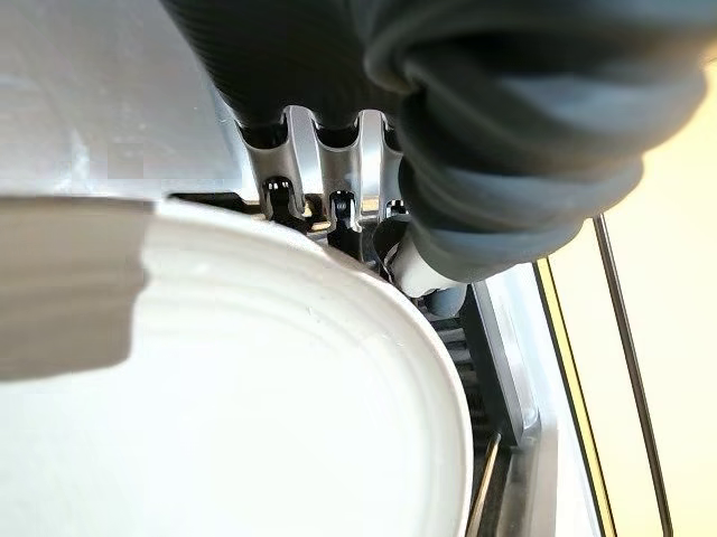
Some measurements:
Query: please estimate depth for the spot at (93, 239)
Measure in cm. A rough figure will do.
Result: About 10 cm from the camera.
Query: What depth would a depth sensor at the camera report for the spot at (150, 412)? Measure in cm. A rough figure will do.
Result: Estimated at 13 cm.
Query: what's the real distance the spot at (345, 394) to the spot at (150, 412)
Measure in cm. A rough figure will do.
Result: Around 7 cm.
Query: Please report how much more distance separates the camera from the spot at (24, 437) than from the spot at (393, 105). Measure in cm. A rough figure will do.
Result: Estimated 3 cm.
